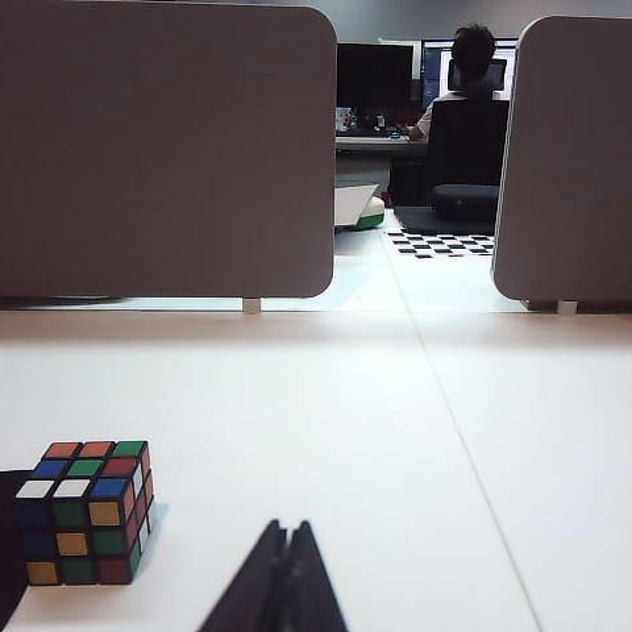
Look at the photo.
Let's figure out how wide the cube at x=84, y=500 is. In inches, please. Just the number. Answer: 2.9
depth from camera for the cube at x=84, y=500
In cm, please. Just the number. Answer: 31.4
